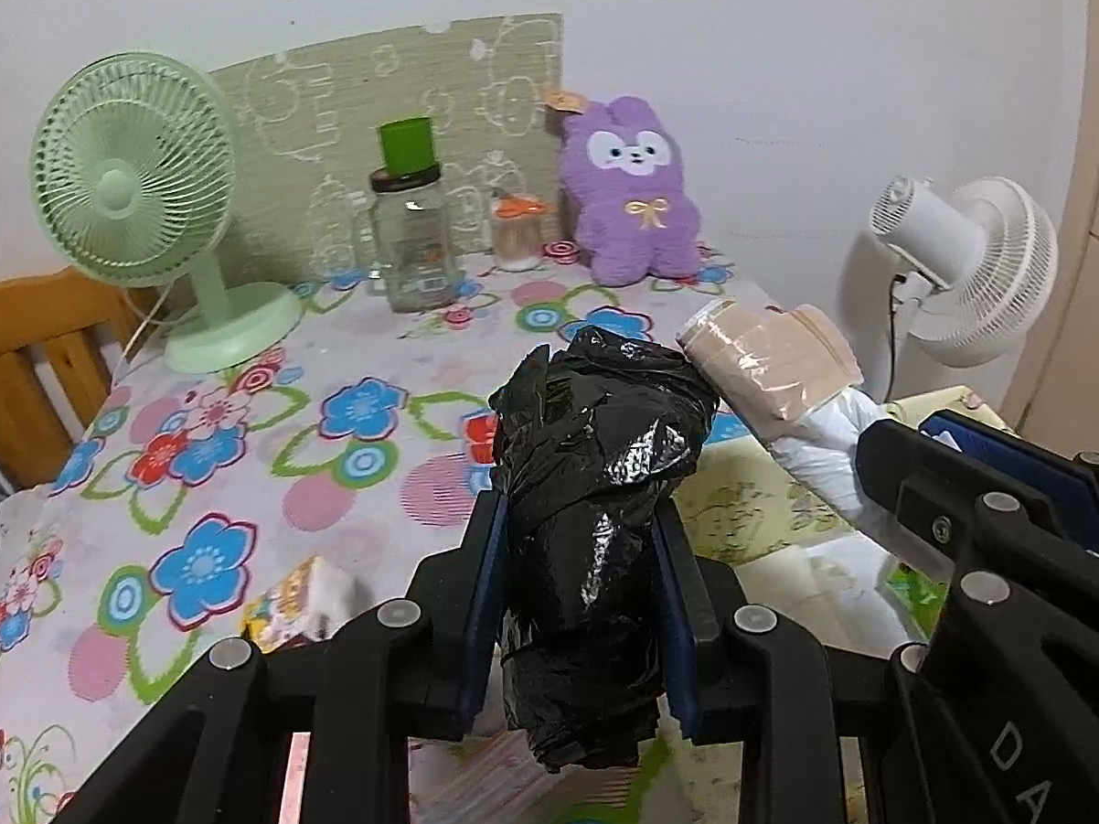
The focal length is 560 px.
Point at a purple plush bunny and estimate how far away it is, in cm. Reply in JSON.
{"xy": [634, 201], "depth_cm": 55.8}
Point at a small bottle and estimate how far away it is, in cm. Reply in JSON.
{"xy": [518, 233], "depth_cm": 59.9}
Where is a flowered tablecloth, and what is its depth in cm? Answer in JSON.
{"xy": [217, 457], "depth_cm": 37.9}
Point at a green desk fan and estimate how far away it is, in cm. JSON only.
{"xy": [139, 201], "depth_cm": 34.8}
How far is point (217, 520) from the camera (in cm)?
32.4
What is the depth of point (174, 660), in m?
0.23
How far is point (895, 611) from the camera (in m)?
0.23
